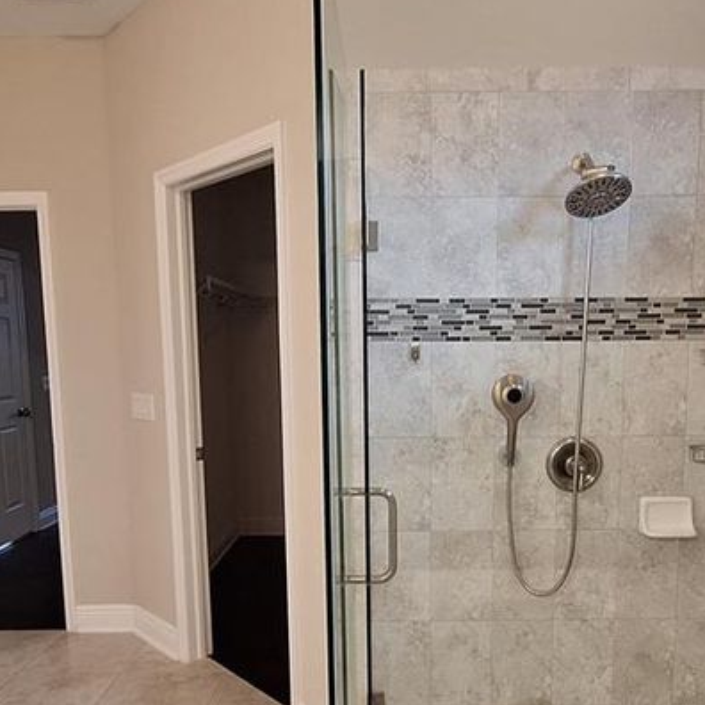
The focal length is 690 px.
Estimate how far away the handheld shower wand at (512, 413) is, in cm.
204.7
